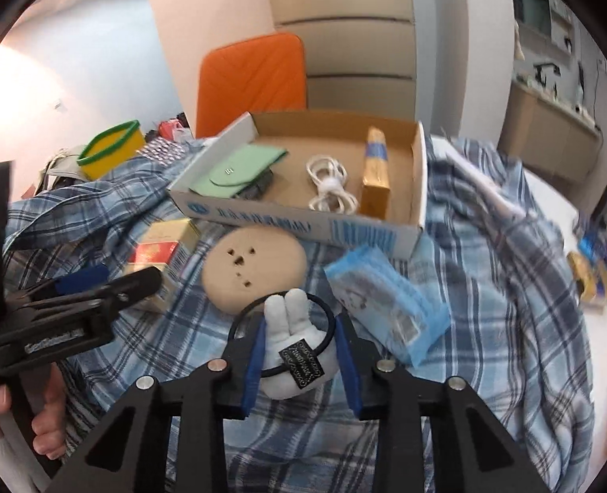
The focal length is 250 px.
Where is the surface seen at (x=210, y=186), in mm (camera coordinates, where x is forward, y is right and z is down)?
(236, -96, -63)

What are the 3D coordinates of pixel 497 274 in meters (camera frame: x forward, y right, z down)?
(0.153, 0.160, 0.021)

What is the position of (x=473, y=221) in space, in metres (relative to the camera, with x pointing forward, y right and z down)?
(0.192, 0.162, -0.025)

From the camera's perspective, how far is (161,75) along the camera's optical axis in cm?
220.9

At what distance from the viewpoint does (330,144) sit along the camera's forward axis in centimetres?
30.0

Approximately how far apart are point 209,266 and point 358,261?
113 mm

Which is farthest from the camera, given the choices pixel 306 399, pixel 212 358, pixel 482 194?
pixel 482 194

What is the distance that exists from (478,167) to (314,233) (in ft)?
0.810

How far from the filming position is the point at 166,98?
246.6 cm

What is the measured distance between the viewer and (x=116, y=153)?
29.9 cm

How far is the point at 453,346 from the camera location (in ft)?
0.410

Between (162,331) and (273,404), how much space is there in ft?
0.351

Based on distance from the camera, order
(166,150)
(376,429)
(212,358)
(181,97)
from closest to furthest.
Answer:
(376,429) < (212,358) < (166,150) < (181,97)

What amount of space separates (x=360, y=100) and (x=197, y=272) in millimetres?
943

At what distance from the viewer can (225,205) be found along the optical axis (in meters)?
0.207

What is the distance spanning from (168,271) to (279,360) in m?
0.127

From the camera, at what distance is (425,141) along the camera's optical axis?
305 mm

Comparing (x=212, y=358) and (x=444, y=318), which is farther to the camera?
(x=212, y=358)

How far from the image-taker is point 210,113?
585mm

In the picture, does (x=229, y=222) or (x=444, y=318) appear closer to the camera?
(x=444, y=318)

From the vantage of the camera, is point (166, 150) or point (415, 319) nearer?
point (415, 319)

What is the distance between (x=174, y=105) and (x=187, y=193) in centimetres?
347.0

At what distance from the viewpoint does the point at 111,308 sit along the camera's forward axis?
0.084m
